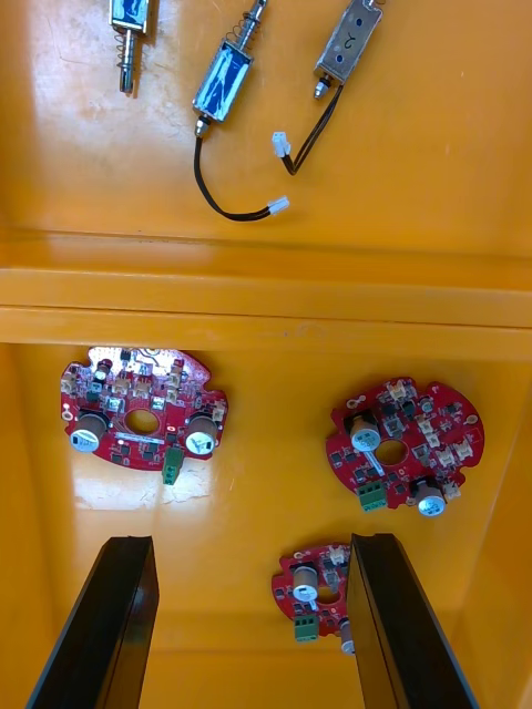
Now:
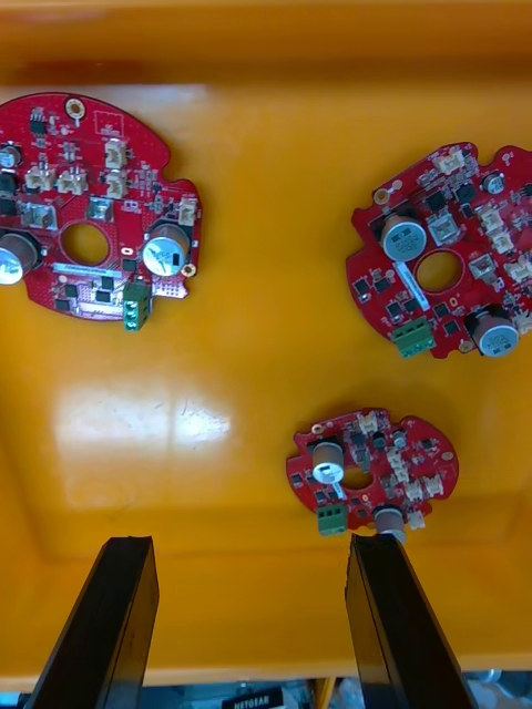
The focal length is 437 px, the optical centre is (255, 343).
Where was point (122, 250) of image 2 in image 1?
[167, 428]
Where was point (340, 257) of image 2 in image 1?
[322, 436]
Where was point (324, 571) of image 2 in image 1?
[297, 671]
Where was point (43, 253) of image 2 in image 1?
[110, 425]
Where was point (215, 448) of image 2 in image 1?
[217, 565]
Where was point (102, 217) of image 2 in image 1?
[157, 408]
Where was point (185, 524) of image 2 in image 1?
[184, 625]
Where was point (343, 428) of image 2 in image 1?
[318, 556]
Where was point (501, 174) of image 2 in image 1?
[431, 398]
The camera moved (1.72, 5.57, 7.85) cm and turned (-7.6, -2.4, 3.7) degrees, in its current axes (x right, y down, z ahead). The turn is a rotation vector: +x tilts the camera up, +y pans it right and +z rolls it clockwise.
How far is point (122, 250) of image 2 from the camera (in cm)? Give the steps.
In image 1: (167, 428)
Lens distortion: small
With the camera's turn undone = (167, 428) rotated by (7.6, 2.4, -3.7) degrees = (191, 373)
Parallax in y = 373 - 250 = 123 px
Pixels from centre = 373 - 343 = 30 px
Depth = (focal length * move down - pixels from centre * move ahead) / parallax = (437 * 5.57 - 30 * 7.85) / 123 = (2434.09 - 235.5) / 123 = 2198.59 / 123 = 17.9 cm
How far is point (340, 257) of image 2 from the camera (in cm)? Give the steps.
In image 1: (322, 436)
Lens distortion: small
With the camera's turn undone = (322, 436) rotated by (7.6, 2.4, -3.7) degrees = (343, 372)
Parallax in y = 372 - 257 = 115 px
Pixels from centre = 372 - 343 = 29 px
Depth = (focal length * move down - pixels from centre * move ahead) / parallax = (437 * 5.57 - 29 * 7.85) / 115 = (2434.09 - 227.65) / 115 = 2206.44 / 115 = 19.2 cm
